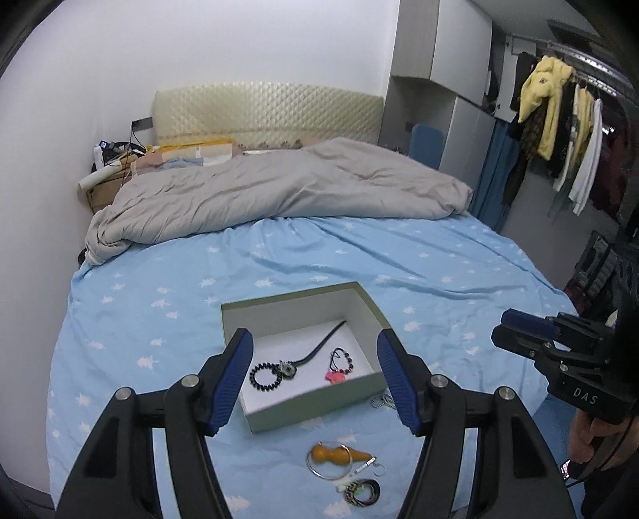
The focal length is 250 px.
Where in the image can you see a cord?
[276, 369]

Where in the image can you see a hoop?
[332, 455]

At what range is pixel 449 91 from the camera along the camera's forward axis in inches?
53.61

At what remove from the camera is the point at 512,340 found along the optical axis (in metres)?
0.132

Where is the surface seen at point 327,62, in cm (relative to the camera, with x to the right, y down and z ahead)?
(10.4, -156.7, 139.6)

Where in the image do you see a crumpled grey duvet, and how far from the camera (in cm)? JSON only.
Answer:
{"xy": [280, 188], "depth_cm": 77.0}

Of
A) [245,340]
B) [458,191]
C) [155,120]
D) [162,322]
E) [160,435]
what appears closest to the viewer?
[245,340]

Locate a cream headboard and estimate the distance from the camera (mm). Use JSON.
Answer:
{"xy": [264, 108], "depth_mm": 1433}

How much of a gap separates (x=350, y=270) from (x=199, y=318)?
1.209 feet

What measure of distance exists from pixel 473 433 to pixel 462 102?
217.2 centimetres

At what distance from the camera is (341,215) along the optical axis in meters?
0.831

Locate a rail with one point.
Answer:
[598, 84]

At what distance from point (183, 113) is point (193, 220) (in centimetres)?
119.2

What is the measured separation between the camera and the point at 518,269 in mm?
744

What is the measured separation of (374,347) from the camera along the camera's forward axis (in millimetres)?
408

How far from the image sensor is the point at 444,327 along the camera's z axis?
505 millimetres

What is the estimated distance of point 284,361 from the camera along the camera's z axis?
411mm

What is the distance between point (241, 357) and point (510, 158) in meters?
2.667

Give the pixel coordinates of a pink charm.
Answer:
(336,378)

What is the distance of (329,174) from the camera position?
40.75 inches

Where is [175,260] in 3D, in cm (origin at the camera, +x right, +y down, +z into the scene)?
(-36.9, -2.0, 58.1)

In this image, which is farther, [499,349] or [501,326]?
[499,349]

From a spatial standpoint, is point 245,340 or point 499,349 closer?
point 245,340
